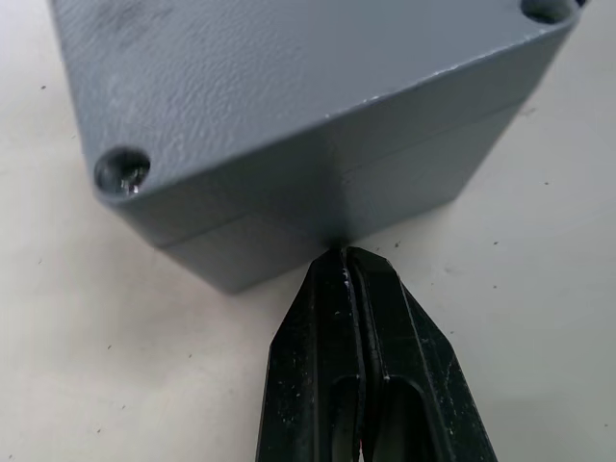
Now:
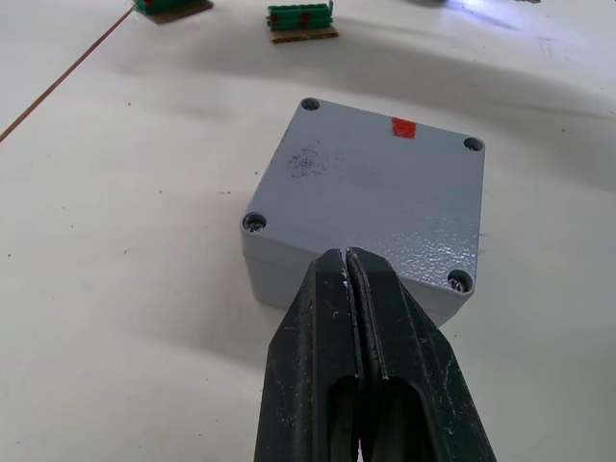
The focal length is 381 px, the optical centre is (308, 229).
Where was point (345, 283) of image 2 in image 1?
on the gripper
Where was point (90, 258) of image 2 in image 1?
out of view
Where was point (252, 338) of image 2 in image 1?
[176, 277]
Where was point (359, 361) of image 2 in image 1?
on the gripper
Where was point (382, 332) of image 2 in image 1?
on the gripper
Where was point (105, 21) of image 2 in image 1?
out of view
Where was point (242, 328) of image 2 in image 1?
[160, 265]
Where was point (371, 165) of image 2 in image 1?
out of view
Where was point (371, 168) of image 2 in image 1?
out of view
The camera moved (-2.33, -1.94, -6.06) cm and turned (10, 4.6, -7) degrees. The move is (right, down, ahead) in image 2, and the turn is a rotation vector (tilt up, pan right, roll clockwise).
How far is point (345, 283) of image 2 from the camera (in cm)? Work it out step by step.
Match in image 1: it moves with the camera, so can't triangulate
Depth by eye: about 7.5 cm
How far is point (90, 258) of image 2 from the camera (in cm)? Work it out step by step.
Match in image 1: out of view, so can't triangulate
Depth by eye: about 17.4 cm
